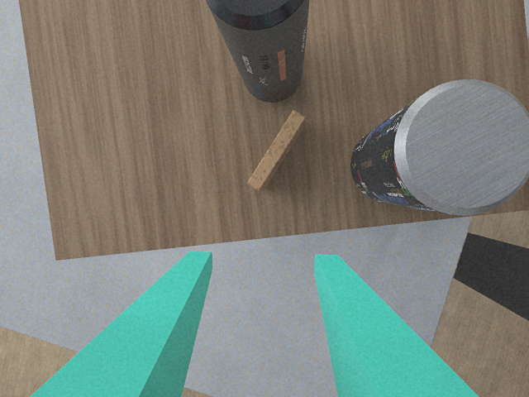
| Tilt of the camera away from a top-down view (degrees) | 6 degrees |
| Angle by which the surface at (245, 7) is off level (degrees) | 0 degrees |
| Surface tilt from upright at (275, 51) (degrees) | 0 degrees |
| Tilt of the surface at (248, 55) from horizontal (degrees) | 90 degrees |
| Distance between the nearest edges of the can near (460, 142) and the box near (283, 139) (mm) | 47 millimetres |
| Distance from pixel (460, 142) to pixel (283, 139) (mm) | 119 millimetres |
